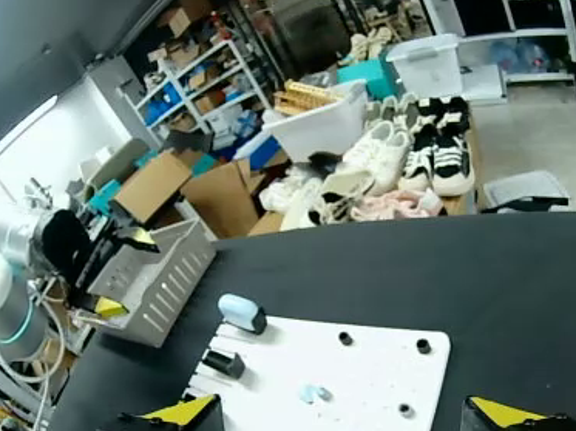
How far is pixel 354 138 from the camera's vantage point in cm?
123.1

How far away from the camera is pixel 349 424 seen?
0.229 meters

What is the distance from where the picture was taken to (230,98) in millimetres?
3878

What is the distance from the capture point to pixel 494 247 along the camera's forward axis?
0.303 metres

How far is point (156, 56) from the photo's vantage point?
12.422 feet

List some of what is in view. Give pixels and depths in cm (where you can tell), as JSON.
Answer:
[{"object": "box", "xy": [153, 263]}, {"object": "board", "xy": [376, 365], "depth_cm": 26.2}]

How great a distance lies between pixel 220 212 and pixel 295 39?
9.393 feet

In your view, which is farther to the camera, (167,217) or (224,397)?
(167,217)

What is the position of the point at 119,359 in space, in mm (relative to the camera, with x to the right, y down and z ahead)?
(-341, 255, 531)

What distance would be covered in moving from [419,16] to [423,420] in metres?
5.328

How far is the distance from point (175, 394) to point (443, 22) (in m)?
3.244

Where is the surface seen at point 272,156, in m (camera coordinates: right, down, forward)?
(-0.121, -0.438, 2.401)

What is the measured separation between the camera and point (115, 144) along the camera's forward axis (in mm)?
4776

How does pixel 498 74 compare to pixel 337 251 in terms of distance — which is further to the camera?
pixel 498 74

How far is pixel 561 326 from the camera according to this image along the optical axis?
0.195m

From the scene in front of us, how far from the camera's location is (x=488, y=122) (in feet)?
6.730

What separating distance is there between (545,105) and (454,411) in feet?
9.034

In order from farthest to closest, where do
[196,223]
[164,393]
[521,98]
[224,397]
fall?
[521,98]
[196,223]
[164,393]
[224,397]
